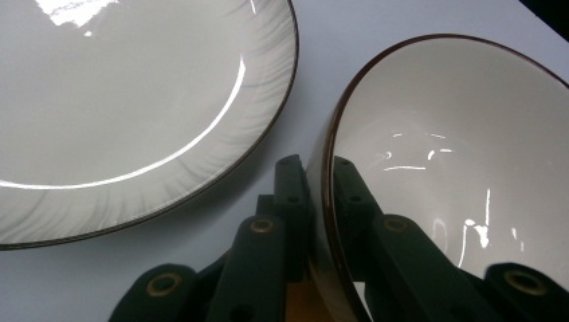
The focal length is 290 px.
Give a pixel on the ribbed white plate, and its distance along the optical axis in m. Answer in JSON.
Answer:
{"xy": [128, 108], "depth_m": 0.126}

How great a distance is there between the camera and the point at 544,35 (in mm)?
241

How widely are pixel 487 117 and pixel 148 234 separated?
0.459 ft

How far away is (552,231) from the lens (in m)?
0.103

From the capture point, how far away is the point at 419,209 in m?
0.122

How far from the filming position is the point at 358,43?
184 mm

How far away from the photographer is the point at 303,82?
16.2 cm

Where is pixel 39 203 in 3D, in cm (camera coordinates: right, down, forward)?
(-8.6, 1.5, 10.1)

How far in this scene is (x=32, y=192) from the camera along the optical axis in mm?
105

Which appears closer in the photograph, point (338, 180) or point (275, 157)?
point (338, 180)

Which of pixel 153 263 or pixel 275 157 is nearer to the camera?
pixel 153 263

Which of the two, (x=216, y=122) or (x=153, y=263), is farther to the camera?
(x=216, y=122)

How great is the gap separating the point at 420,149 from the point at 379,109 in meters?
0.030

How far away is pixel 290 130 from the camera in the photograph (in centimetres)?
14.8

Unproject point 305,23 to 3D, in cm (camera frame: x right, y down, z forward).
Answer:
(1.3, -8.5, 17.8)

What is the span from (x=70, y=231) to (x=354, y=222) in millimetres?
84

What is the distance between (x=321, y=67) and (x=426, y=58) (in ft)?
0.263

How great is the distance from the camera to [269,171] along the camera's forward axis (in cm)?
13.8
